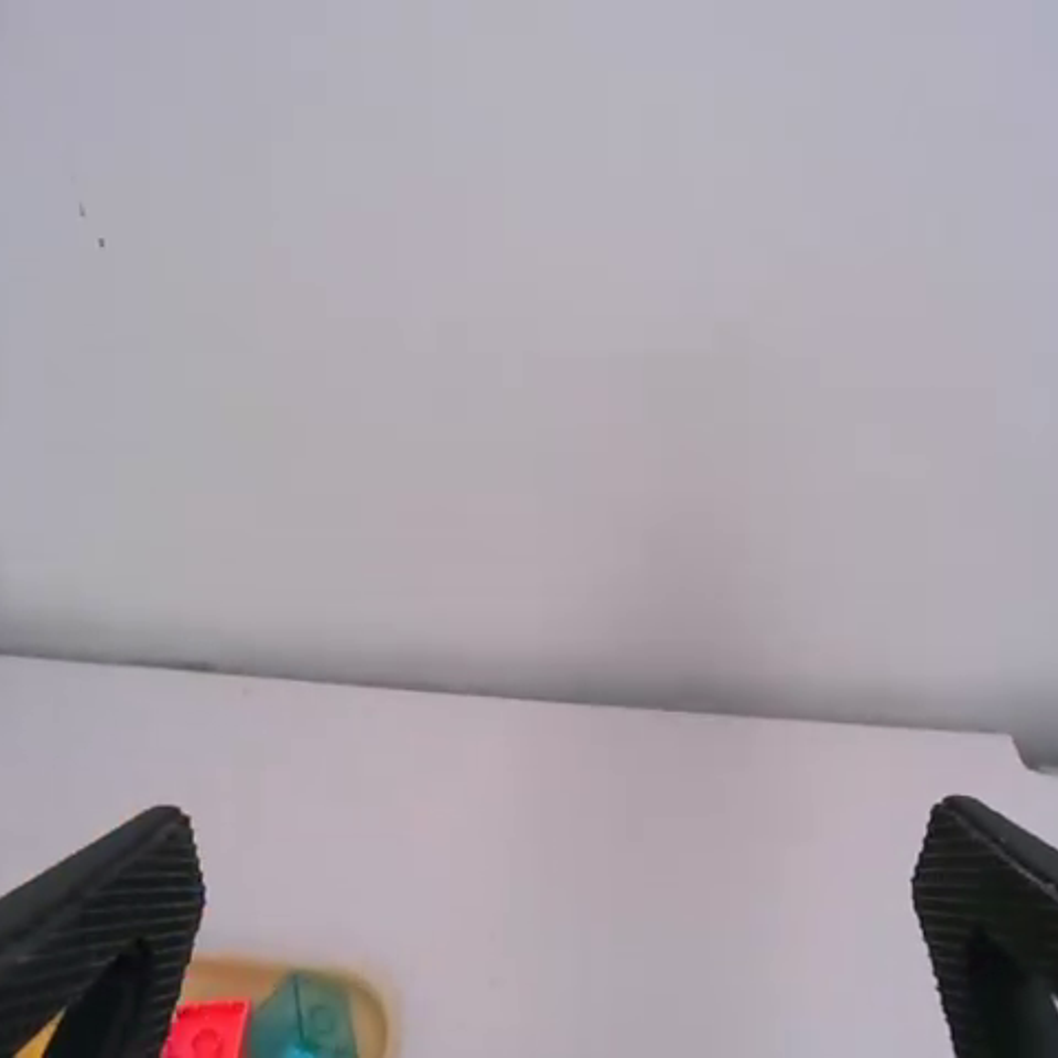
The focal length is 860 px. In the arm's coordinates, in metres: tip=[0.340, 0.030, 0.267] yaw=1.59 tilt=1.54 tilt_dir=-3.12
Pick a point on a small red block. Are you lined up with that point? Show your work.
Small red block: at (217, 1023)
Going straight down, the gripper lands: below the picture
Error right in the picture: about -0.145 m
Error up in the picture: about 0.154 m
Picture right, in the arm's axes = (cos(yaw), sin(yaw)) = (cos(1.59), sin(1.59)) = (-0.019, 1.000)
Picture up, in the arm's axes = (-sin(yaw), cos(yaw)) = (-1.000, -0.019)
Move = error right * picture right + error up * picture up = -0.145 * (-0.019, 1.000) + 0.154 * (-1.000, -0.019) = (-0.151, -0.148) m
Target = tip + move = (0.340, 0.030) + (-0.151, -0.148) = (0.189, -0.118) m
Distance to move = sqrt((-0.151)^2 + (-0.148)^2) = 0.211 m
Lined up (within 0.02 m)? 0.211 >= 0.02, so no
